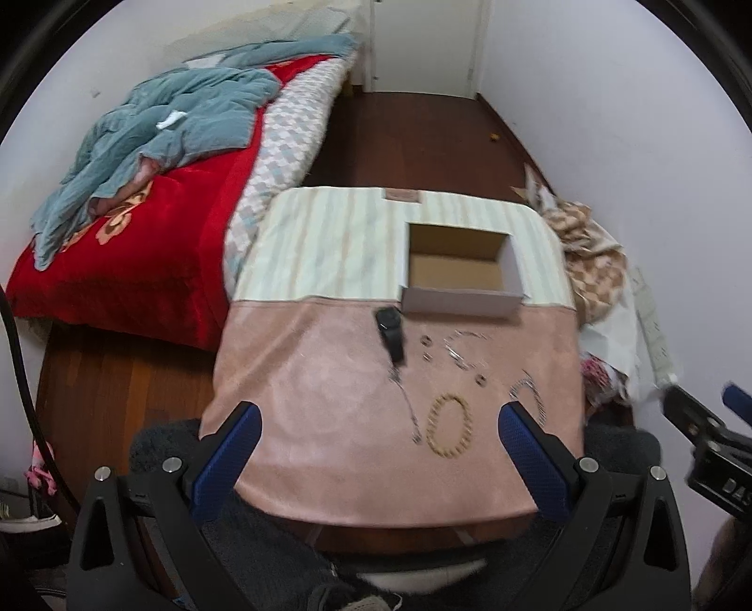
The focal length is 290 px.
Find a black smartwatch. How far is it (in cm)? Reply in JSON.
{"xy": [387, 317], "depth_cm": 38.1}
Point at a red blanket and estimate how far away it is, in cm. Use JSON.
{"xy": [152, 281], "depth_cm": 47.0}
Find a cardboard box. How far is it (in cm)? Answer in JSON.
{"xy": [460, 270], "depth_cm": 47.2}
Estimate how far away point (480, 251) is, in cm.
46.8
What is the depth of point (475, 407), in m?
0.373
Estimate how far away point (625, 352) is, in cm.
64.0
